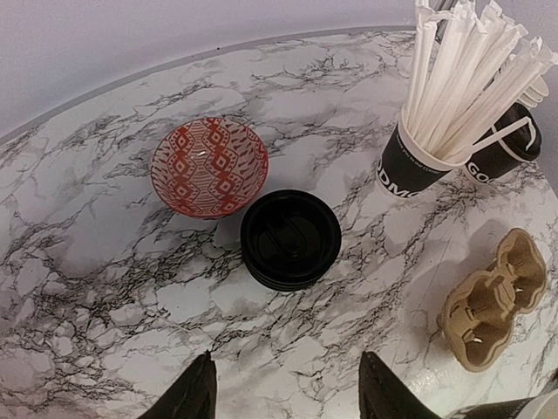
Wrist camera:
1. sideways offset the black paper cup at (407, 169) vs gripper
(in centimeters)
For the black paper cup at (407, 169): 12.8 centimeters to the right.
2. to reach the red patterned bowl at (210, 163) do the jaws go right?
No.
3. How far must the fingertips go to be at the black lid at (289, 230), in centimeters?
Around 19.0 centimeters to the black lid at (289, 230).
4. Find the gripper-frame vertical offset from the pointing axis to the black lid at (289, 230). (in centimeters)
The up/down offset of the black lid at (289, 230) from the tool axis, in the gripper's frame, is 4.3 centimeters down.
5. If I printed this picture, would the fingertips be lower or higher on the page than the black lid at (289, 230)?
In the picture, the fingertips appear lower than the black lid at (289, 230).
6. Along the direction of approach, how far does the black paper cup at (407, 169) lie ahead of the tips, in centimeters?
Approximately 22.1 centimeters.
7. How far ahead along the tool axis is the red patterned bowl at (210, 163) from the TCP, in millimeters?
Around 261 millimeters to go.
